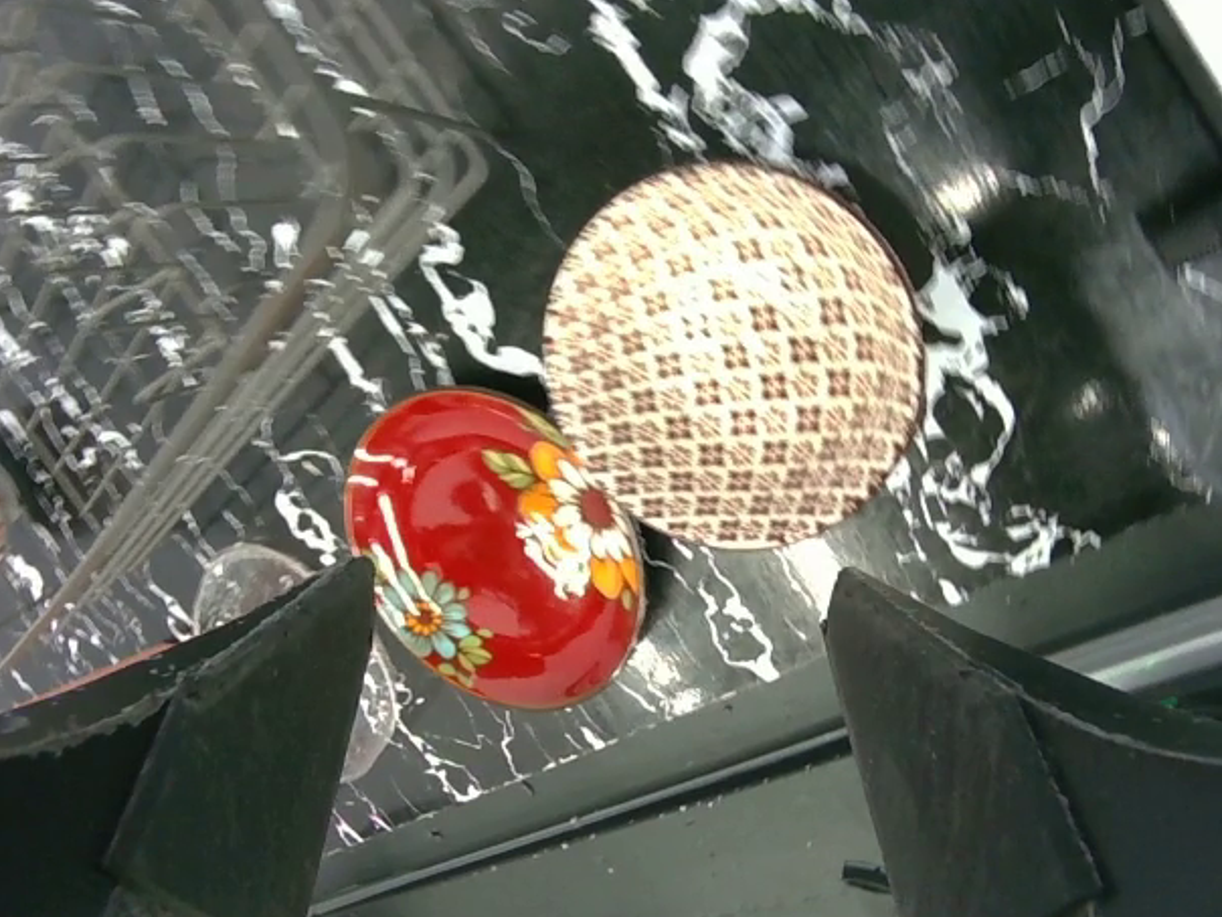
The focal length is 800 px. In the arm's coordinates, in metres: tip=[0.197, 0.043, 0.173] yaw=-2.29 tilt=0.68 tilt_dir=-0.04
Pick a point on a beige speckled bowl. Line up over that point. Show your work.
Beige speckled bowl: at (737, 341)
Going straight down, the gripper lands at: (749, 442)
Gap right in the picture ~ -0.004 m
Gap up in the picture ~ 0.029 m
Picture right, in the arm's axes = (cos(yaw), sin(yaw)) = (cos(-2.29), sin(-2.29)) = (-0.659, -0.752)
Picture up, in the arm's axes = (-sin(yaw), cos(yaw)) = (0.752, -0.659)
Move = gap right * picture right + gap up * picture up = -0.004 * (-0.659, -0.752) + 0.029 * (0.752, -0.659) = (0.024, -0.016) m
Goal = tip + move = (0.197, 0.043) + (0.024, -0.016) = (0.221, 0.027) m
Length of the move = sqrt(0.024**2 + (-0.016)**2) = 0.029 m
Lined up before the move (within 0.02 m)? 0.029 >= 0.02, so no
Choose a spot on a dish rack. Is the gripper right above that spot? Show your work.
Dish rack: at (197, 171)
Going straight down, the gripper lands at: (749, 442)
Gap right in the picture ~ -0.298 m
Gap up in the picture ~ 0.079 m
Picture right, in the arm's axes = (cos(yaw), sin(yaw)) = (cos(-2.29), sin(-2.29)) = (-0.659, -0.752)
Picture up, in the arm's axes = (-sin(yaw), cos(yaw)) = (0.752, -0.659)
Move = gap right * picture right + gap up * picture up = -0.298 * (-0.659, -0.752) + 0.079 * (0.752, -0.659) = (0.256, 0.172) m
Goal = tip + move = (0.197, 0.043) + (0.256, 0.172) = (0.453, 0.215) m
Length of the move = sqrt(0.256**2 + 0.172**2) = 0.308 m
Lined up (within 0.02 m)? 0.308 >= 0.02, so no
